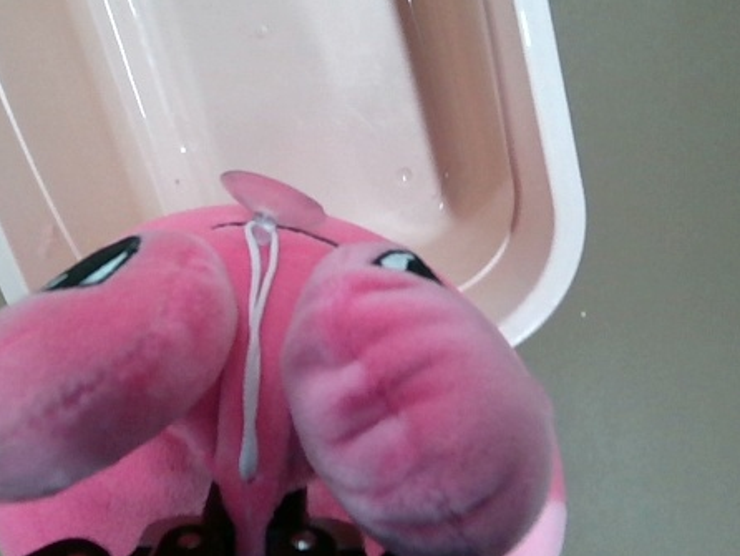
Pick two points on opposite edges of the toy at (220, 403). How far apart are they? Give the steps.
Real size ≈ 13.4 cm
Endpoints: (2, 310), (558, 547)
Size in the image = √((558 - 2)² + (547 - 310)²) = 604 px
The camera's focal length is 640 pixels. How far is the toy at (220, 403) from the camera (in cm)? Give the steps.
Depth = focal length × real size / size in the image = 640 × 13.4 / 604 = 14.2 cm
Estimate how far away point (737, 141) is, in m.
0.37
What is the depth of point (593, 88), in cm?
36.4
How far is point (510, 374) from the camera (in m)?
0.11
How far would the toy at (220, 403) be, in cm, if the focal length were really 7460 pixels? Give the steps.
Depth = focal length × real size / size in the image = 7460 × 13.4 / 604 = 165.5 cm
